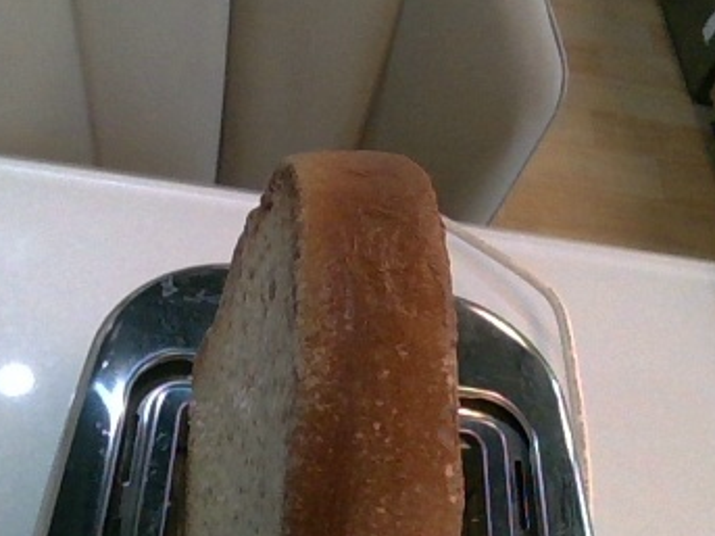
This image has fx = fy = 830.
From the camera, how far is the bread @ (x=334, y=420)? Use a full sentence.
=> The bread @ (x=334, y=420) sits 7.7 cm from the camera.
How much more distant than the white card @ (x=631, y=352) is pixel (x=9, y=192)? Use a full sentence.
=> There isn't a white card in this view.
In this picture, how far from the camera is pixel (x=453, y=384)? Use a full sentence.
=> Measured from the camera, pixel (x=453, y=384) is 8.4 cm away.
